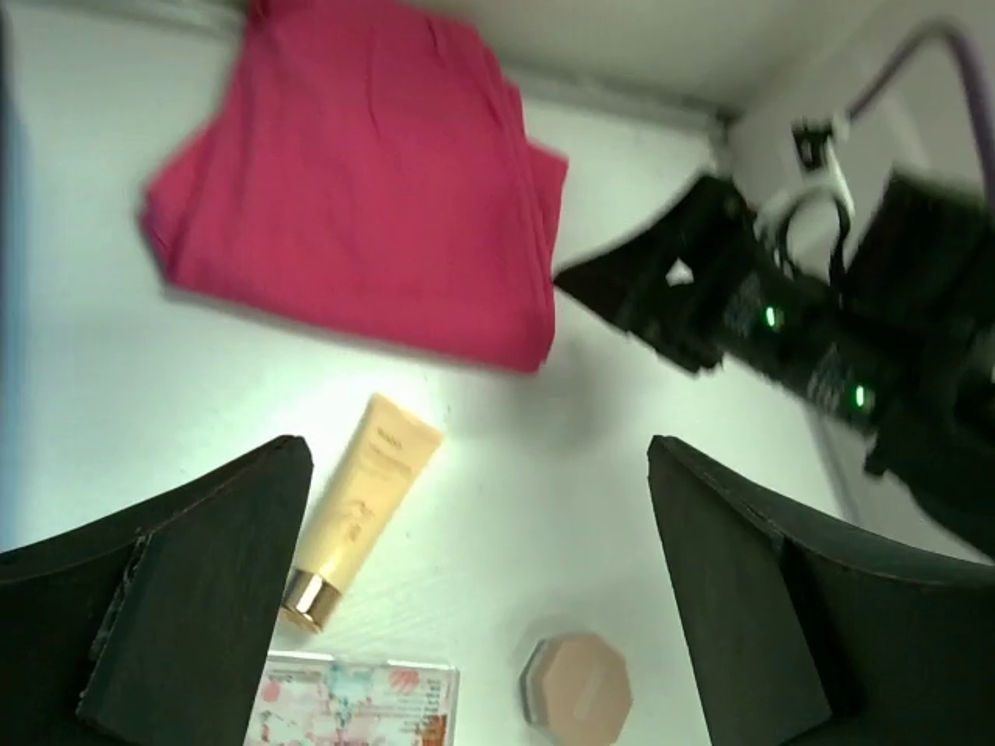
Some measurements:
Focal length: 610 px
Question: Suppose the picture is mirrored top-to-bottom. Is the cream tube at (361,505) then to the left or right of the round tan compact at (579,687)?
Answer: left

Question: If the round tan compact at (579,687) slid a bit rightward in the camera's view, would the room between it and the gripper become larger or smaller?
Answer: larger

